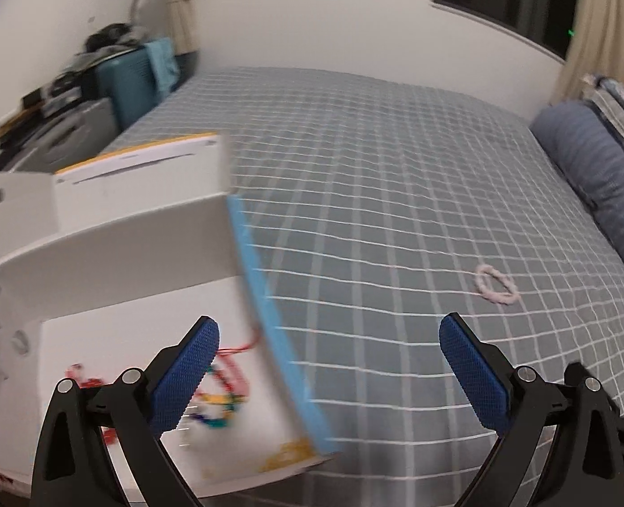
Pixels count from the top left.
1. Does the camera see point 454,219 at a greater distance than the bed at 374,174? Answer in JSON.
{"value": false}
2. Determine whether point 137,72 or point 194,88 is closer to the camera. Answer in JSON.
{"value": "point 137,72"}
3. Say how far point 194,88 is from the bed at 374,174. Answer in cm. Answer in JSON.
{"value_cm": 80.5}
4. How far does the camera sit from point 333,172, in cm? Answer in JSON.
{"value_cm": 51.3}
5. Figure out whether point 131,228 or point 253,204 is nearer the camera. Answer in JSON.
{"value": "point 131,228"}
